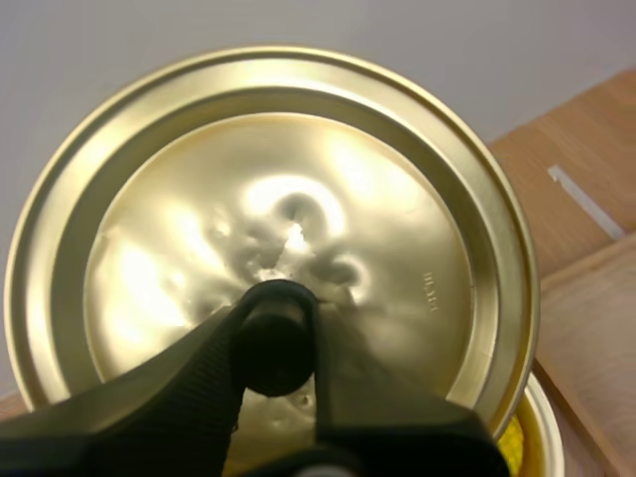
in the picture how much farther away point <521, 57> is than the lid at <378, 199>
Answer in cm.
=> 17.7 cm.
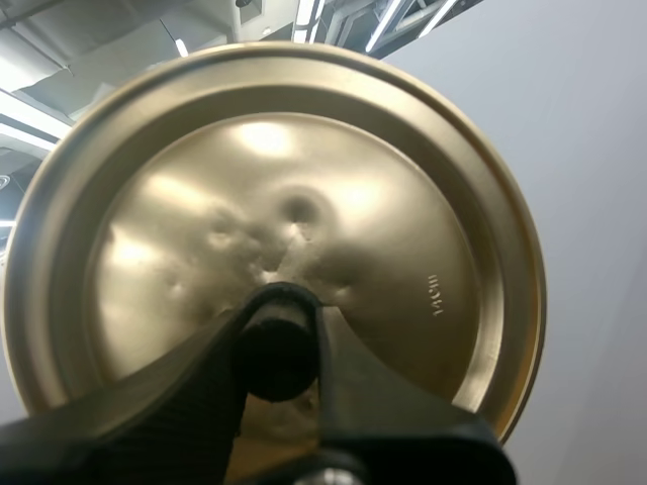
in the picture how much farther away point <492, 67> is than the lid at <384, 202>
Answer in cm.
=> 29.1 cm.
